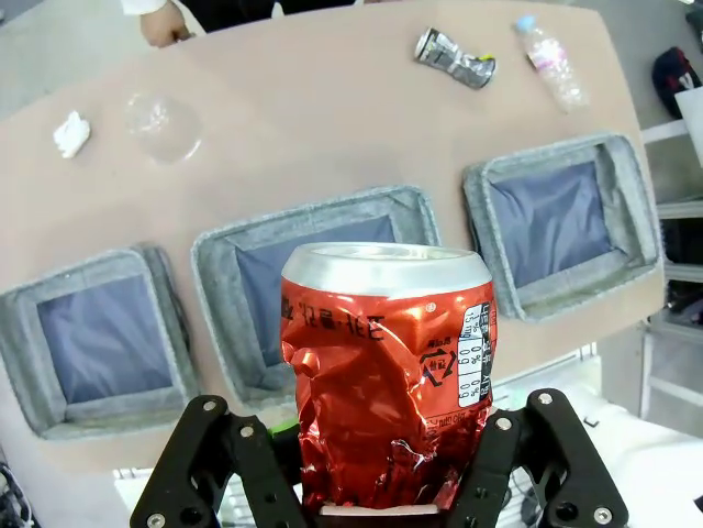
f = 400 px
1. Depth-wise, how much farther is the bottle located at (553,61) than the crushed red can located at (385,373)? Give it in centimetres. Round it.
40 centimetres.
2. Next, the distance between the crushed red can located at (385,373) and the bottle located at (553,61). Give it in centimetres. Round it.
61 centimetres.
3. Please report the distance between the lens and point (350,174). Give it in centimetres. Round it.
52 centimetres.
